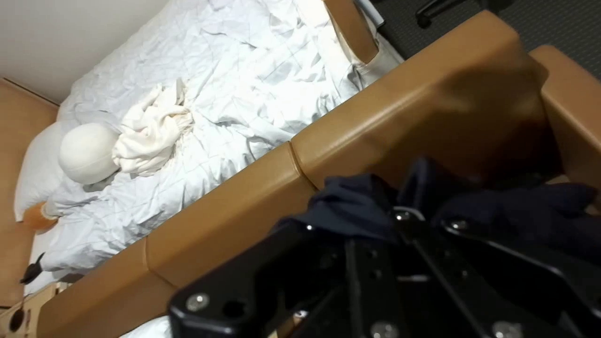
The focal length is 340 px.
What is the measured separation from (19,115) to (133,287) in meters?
2.083

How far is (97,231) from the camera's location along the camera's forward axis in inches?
64.99

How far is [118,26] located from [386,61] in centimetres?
206.8

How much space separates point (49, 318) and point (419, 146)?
4.740 ft

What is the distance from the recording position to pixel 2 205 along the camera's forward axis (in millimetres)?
2027

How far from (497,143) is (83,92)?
103.62 inches

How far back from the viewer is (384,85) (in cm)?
93.6

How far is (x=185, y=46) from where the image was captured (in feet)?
6.308

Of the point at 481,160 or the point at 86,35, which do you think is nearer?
the point at 481,160

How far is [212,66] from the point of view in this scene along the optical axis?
166.8cm

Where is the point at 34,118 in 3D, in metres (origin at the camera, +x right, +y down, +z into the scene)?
(-1.947, -0.372, 2.502)

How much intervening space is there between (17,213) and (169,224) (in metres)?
1.545

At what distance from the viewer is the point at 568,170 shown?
910 mm

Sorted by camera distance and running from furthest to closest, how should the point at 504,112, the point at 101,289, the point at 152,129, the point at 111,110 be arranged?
the point at 111,110 > the point at 152,129 > the point at 101,289 > the point at 504,112

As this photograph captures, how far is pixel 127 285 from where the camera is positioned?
1.116m

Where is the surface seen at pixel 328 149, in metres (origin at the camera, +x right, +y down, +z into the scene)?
(0.070, -0.057, 0.945)

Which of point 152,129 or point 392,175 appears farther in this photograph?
point 152,129

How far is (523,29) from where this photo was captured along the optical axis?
176.3 cm

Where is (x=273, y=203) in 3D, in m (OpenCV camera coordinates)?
(-0.083, 0.098, 0.997)

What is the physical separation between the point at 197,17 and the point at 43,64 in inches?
52.03

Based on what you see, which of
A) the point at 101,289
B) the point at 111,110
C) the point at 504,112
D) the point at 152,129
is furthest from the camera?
the point at 111,110

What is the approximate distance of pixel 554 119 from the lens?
31.99 inches

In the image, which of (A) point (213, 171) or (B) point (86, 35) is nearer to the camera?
(A) point (213, 171)
